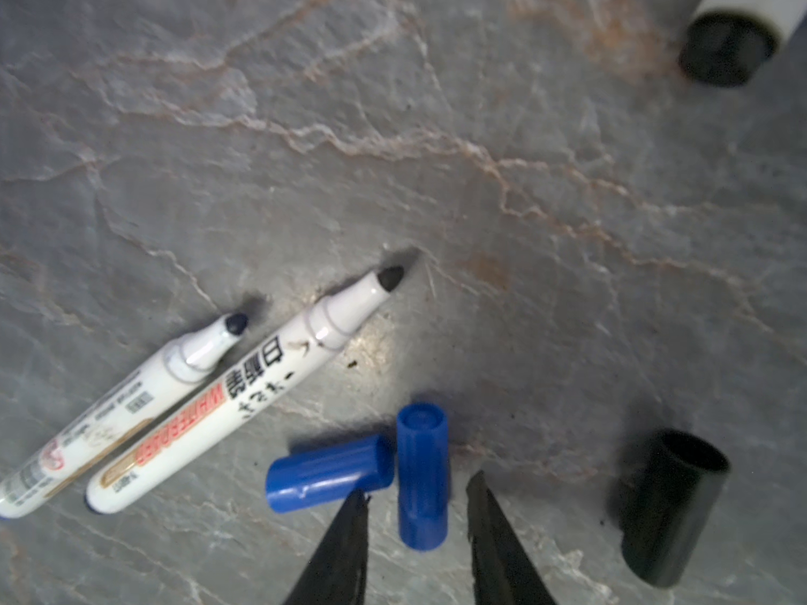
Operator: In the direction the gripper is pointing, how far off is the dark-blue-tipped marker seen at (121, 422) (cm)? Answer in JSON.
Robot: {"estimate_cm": 1.5}
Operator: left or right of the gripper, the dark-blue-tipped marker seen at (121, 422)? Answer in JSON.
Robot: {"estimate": "left"}
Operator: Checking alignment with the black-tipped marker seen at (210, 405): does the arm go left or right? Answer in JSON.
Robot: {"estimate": "left"}
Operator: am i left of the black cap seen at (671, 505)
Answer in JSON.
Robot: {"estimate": true}
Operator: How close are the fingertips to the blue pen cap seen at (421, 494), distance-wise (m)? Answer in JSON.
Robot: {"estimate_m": 0.007}
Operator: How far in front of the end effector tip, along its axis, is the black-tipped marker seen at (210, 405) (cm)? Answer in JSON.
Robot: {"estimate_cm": 1.2}
